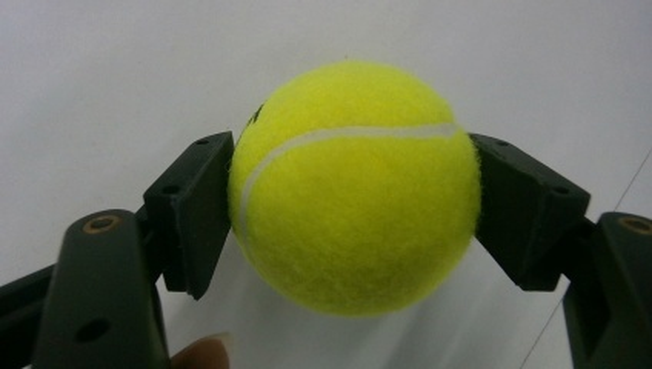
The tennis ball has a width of 0.062m.
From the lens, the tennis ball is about 0.071m away.
